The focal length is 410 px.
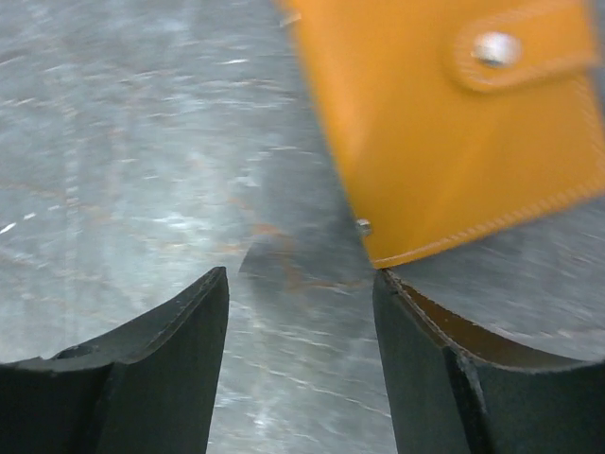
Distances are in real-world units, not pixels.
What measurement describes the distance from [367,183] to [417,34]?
0.154ft

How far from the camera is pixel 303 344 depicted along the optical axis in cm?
16.4

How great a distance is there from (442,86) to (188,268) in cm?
11.5

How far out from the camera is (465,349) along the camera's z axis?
0.076 meters

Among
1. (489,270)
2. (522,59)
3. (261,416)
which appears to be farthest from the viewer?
(261,416)

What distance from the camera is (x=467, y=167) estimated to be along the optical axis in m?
0.126

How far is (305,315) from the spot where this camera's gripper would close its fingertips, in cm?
2.2

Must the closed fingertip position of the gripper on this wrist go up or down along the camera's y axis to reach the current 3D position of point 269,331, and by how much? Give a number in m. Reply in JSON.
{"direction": "down", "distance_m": 0.025}

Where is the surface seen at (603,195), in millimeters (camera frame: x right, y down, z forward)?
(102, -11, 136)

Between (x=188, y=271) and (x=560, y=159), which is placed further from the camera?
(x=188, y=271)

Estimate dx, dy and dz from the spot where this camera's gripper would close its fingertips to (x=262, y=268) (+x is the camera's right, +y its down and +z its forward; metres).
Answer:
(-0.015, -0.001, 0.012)

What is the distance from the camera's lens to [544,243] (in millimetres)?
142

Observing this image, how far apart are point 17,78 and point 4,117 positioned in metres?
0.017

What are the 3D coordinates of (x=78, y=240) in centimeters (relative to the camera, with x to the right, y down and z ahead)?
(-9.4, 0.6, 17.2)

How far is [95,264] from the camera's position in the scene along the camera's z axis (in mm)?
173

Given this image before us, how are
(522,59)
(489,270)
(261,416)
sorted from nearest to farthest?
(522,59)
(489,270)
(261,416)

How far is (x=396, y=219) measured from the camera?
133mm

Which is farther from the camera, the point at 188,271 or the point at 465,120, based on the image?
the point at 188,271

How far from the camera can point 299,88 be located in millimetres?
146

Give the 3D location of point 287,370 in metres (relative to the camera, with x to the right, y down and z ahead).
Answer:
(-0.006, 0.059, 0.167)

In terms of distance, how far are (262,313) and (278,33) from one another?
4.15 inches

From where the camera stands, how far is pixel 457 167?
4.99 inches

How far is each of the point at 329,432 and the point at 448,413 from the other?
110 millimetres

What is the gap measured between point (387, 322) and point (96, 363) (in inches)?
3.40

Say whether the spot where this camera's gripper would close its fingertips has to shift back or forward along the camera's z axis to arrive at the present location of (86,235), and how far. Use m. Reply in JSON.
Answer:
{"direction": "forward", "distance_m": 0.022}

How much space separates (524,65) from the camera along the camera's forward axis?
11.7cm
